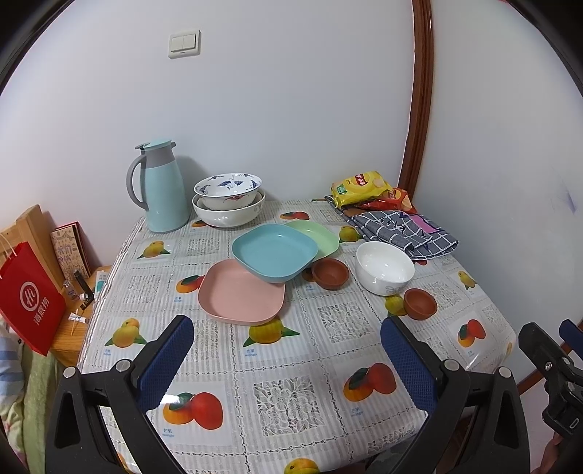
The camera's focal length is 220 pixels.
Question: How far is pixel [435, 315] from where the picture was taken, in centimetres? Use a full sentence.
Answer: In camera coordinates, pixel [435, 315] has a depth of 35.9 cm.

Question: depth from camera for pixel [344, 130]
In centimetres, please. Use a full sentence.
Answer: Seen from the camera, pixel [344, 130] lies at a depth of 64.3 cm.

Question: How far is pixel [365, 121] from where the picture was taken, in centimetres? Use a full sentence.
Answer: Relative to the camera, pixel [365, 121] sits at a depth of 63.6 cm.

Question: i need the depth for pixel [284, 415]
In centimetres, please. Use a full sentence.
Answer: From the lens, pixel [284, 415] is about 22.8 cm away.

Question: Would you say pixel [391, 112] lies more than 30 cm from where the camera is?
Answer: Yes

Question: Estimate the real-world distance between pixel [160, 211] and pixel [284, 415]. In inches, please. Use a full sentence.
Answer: Pixel [160, 211] and pixel [284, 415] are 20.7 in apart.

